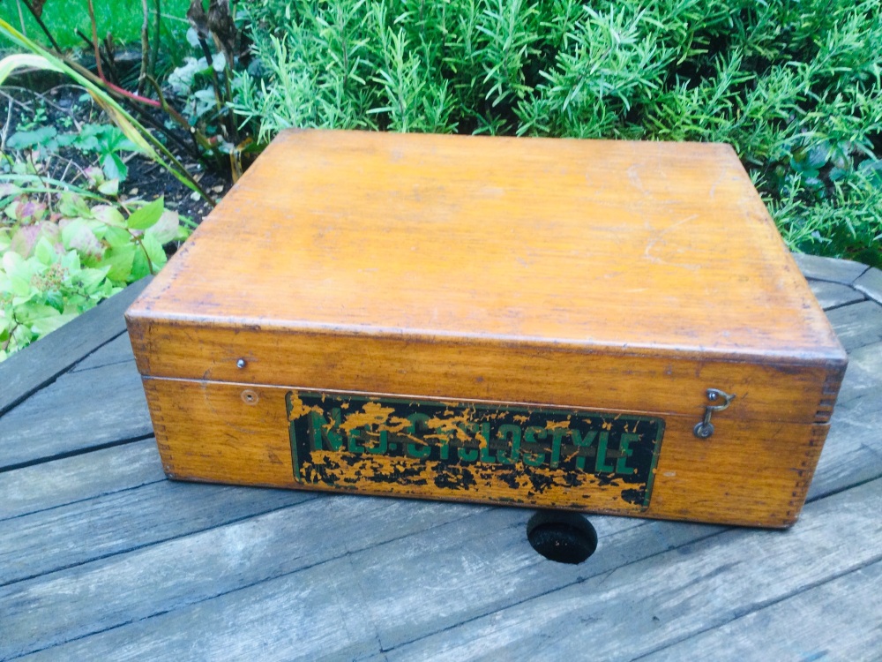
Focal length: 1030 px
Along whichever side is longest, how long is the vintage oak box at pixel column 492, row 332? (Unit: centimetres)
44.4cm
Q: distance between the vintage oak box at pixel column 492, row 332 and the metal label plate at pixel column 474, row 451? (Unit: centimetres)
8.9cm
